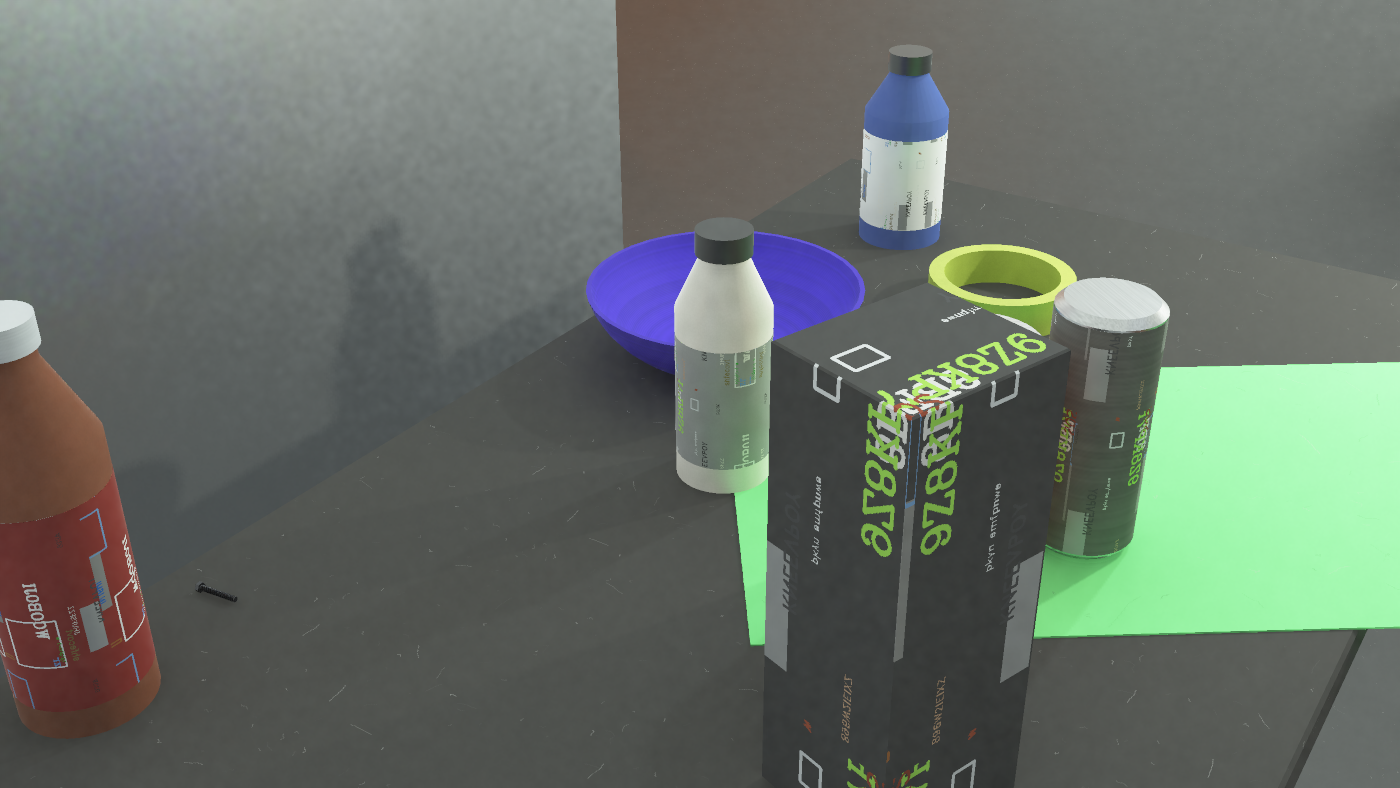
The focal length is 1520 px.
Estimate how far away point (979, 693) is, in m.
0.573
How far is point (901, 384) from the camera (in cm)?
49.9
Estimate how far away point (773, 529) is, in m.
0.563
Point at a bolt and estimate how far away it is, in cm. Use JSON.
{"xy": [215, 592], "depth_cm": 73.4}
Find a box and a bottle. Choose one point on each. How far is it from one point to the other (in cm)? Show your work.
Box: at (906, 543), depth ≈ 50.4 cm
Bottle: at (904, 155), depth ≈ 105.5 cm
Difference across the image ≈ 22.8 cm
Depth difference = 105.5 - 50.4 = 55.1 cm
Total distance = √(difference across the image² + depth difference²) = √(22.8² + 55.1²) = 59.6 cm
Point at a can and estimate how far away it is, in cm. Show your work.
Location: (1104, 411)
Opposite edges: (1071, 556), (1116, 279)
Apparent span = √((1116 - 1071)² + (556 - 279)²) = 281 px
Actual span ≈ 13.9 cm
Depth = focal length × actual span / apparent span = 1520 × 13.9 / 281 = 75.2 cm
